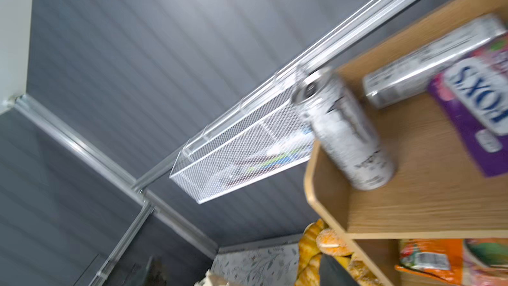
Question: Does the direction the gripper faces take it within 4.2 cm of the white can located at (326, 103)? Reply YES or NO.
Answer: NO

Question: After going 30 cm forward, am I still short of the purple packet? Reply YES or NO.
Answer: NO

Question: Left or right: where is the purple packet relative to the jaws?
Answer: right

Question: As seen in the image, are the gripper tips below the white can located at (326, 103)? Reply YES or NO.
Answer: YES

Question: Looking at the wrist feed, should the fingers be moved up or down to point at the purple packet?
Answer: up

